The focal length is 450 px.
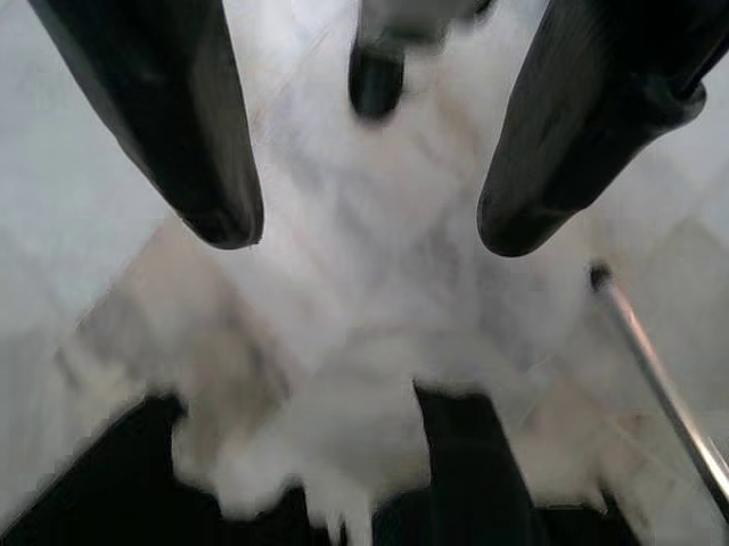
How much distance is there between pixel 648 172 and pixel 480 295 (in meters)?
0.285

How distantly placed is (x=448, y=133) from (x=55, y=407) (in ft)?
2.334

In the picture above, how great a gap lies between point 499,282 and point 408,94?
29.0 cm

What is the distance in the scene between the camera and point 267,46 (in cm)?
58.6

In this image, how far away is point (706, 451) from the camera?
1.481ft

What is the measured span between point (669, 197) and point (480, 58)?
12.89 inches

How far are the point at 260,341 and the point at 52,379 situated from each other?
1.057ft

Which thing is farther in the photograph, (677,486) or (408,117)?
(677,486)

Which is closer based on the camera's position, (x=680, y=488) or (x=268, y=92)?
(x=268, y=92)

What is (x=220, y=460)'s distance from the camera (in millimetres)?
704

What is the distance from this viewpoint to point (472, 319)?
2.176 ft

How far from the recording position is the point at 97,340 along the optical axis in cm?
66.2

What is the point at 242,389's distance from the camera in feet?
2.237

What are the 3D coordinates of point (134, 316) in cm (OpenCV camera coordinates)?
(-33.6, 5.5, 65.6)

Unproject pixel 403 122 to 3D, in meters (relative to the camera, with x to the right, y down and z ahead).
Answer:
(0.052, -0.211, 0.608)

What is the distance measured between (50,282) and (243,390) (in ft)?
1.040

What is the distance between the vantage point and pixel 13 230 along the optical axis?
2.077ft

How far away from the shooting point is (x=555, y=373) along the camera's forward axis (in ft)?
2.232

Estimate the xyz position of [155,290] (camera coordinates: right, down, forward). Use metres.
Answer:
(-0.302, 0.017, 0.649)

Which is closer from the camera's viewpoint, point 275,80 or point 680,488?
point 275,80

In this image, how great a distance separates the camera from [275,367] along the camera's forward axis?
0.676 metres
